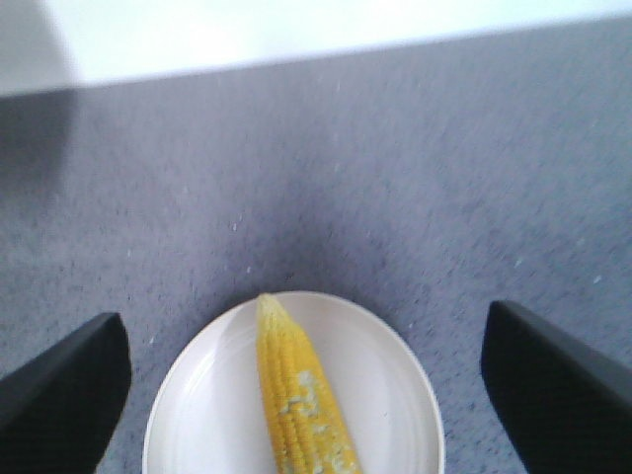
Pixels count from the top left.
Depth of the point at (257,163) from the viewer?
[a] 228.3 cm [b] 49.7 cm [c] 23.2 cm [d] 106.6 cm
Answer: [b] 49.7 cm
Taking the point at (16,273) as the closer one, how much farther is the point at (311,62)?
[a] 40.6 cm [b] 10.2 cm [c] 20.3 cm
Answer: [b] 10.2 cm
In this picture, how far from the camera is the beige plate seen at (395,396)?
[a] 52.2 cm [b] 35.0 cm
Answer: [b] 35.0 cm
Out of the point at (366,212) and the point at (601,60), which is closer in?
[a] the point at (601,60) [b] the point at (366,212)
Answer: [b] the point at (366,212)
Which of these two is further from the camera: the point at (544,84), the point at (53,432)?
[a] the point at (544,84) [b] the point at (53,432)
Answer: [a] the point at (544,84)
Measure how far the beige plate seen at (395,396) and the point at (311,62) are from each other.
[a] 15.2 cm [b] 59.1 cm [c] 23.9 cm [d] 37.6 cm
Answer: [d] 37.6 cm
